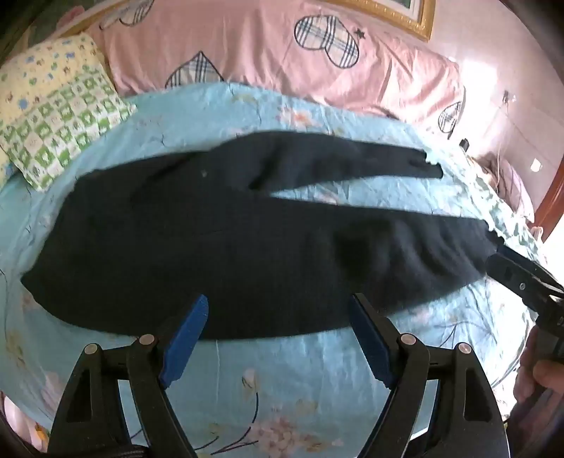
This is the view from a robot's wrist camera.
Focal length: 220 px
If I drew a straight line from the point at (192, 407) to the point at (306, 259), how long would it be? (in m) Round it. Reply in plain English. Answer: The Euclidean distance from the point at (192, 407) to the point at (306, 259) measures 0.17 m.
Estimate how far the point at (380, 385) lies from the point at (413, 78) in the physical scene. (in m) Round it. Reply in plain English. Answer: The point at (413, 78) and the point at (380, 385) are 0.89 m apart.
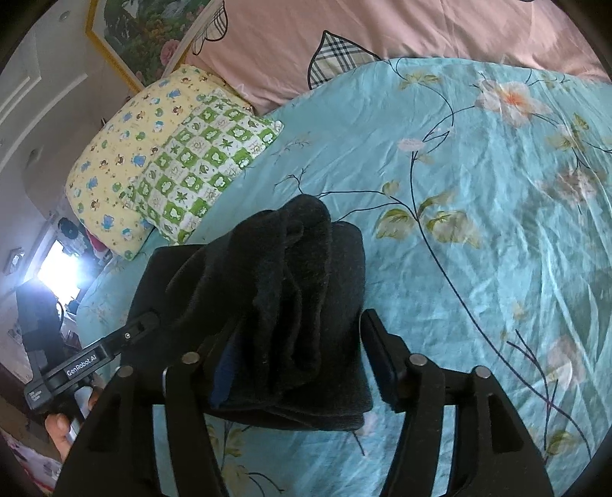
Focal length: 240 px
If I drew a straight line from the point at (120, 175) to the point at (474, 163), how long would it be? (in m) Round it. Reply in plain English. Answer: The Euclidean distance from the point at (120, 175) to the point at (474, 163) measures 0.65 m.
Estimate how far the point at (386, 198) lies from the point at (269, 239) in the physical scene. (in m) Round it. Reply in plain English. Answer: The point at (269, 239) and the point at (386, 198) are 0.12 m apart.
